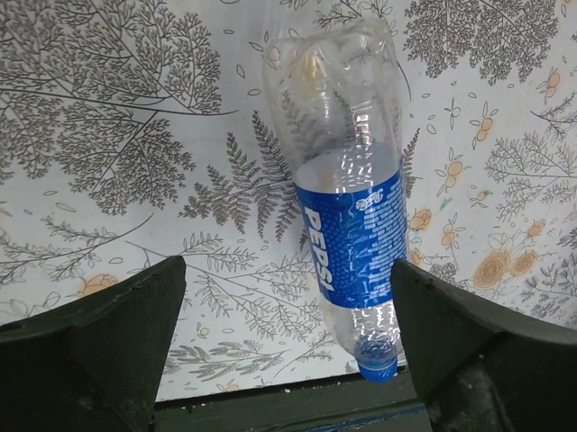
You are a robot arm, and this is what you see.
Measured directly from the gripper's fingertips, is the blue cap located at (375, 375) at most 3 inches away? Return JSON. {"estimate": false}
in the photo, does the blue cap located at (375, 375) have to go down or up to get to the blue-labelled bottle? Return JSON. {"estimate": "up"}
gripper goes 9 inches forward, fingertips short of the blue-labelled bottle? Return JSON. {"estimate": false}
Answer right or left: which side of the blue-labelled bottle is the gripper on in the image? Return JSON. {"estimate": "left"}
